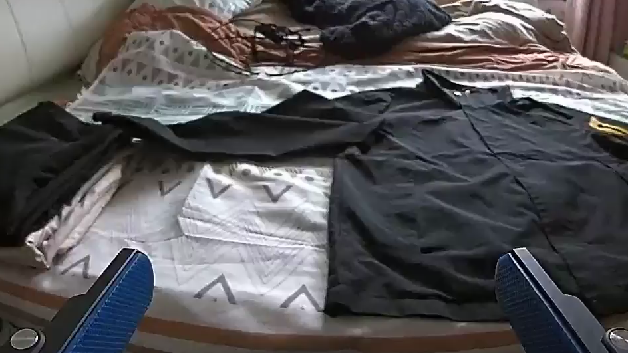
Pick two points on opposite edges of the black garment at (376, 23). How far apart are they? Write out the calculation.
Real size ≈ 49.1 cm
Edge pixels: (292, 15), (435, 30)
Apparent size = √((435 − 292)² + (30 − 15)²) = 144 px
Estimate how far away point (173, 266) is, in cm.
36.6
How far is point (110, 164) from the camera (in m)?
0.491
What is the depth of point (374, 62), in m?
1.116
